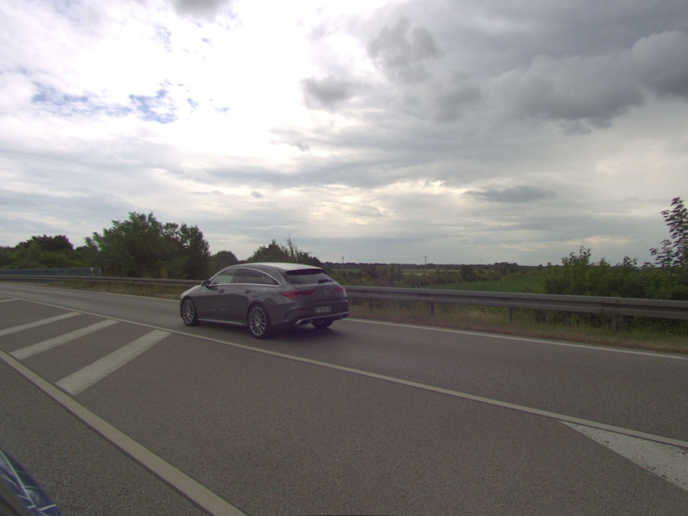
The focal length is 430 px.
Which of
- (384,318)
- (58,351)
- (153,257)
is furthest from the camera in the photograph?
(153,257)

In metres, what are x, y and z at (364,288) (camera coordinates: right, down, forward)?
(0.34, 0.47, 6.89)

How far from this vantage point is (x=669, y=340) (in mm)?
6983

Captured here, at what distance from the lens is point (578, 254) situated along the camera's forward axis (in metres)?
9.27

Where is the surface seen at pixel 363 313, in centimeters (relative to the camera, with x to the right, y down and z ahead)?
(30, 84, 663)

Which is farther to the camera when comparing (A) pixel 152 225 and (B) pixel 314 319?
(A) pixel 152 225

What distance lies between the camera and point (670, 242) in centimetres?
930

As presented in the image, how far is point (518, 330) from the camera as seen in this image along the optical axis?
830cm

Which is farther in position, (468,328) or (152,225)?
(152,225)

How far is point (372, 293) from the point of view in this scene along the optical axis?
6861mm

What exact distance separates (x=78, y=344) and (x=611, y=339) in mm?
9489

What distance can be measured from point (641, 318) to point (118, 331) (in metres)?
11.3

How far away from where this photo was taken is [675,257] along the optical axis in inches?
369

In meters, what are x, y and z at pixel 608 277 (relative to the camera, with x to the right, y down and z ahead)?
(5.82, 0.41, 9.34)

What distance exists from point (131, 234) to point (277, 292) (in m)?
25.3

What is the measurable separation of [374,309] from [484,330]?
3.15m

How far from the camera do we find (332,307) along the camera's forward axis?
682 cm

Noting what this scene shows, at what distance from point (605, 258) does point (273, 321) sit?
7.49m

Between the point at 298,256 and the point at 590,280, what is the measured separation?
13034 millimetres

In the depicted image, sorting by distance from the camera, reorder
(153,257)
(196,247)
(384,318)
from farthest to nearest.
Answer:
(196,247) → (153,257) → (384,318)

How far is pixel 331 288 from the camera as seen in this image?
22.3 feet

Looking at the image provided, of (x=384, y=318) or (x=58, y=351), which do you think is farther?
(x=58, y=351)

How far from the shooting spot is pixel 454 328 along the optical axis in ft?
29.4
